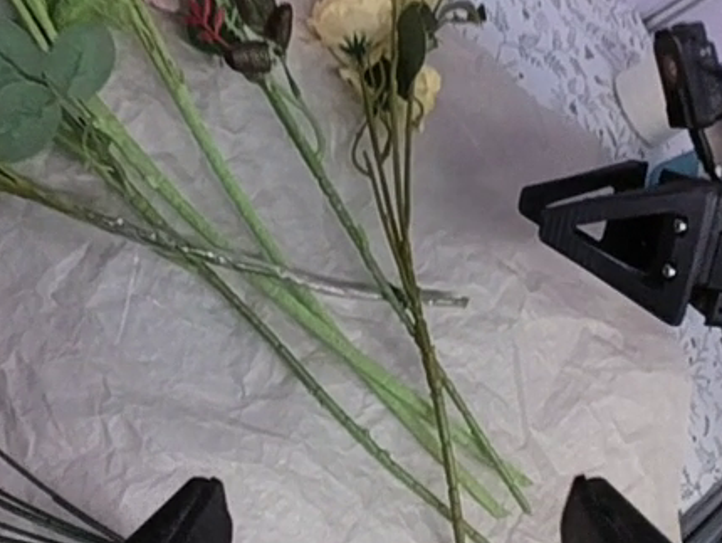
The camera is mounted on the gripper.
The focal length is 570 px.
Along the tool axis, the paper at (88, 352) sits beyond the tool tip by 0.10 m.
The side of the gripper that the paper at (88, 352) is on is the left.
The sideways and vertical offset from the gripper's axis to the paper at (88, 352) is 0.13 m to the left and 0.05 m down.
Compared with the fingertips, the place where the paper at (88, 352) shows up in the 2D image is higher.
